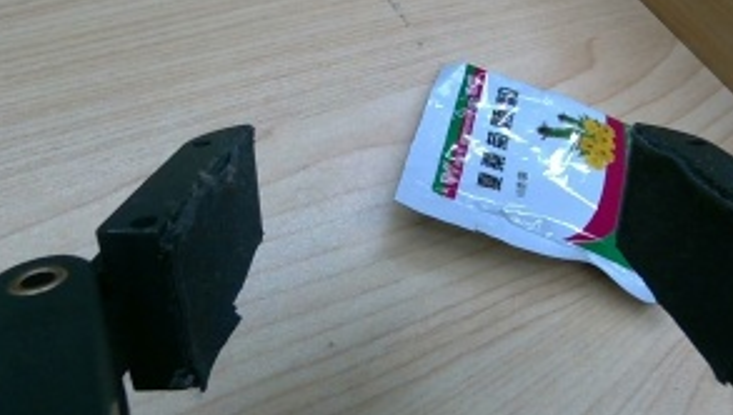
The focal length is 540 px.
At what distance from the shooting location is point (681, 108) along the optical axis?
0.643ft

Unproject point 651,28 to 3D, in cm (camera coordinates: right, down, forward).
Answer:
(12.1, -7.6, 21.7)

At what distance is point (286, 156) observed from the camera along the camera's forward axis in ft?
0.54

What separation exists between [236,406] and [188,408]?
0.034 feet

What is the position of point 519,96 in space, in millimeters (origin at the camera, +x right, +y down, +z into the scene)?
(51, -37, 175)

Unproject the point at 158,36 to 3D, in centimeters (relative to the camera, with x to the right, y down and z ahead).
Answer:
(-6.8, -5.6, 18.0)

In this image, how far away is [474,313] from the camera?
0.482ft

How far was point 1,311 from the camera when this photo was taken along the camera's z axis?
0.07 metres

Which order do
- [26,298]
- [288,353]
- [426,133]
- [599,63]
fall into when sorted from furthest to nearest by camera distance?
[599,63]
[426,133]
[288,353]
[26,298]

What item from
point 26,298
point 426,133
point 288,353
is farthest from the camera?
point 426,133

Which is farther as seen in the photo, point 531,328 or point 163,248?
point 531,328

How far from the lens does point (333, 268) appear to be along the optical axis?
14.8 centimetres

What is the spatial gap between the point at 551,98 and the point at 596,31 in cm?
5.9

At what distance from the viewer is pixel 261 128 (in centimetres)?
16.7

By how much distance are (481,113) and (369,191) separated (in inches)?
1.79

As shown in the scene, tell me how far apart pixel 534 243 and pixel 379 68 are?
0.264 ft

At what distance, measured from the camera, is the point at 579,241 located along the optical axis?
15.2cm

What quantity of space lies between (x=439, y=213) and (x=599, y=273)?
0.05m

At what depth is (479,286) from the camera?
0.15 m

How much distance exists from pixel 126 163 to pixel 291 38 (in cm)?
6.9

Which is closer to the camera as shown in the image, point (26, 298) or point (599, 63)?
point (26, 298)

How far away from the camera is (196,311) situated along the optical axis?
0.08 m

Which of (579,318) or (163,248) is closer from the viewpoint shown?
(163,248)
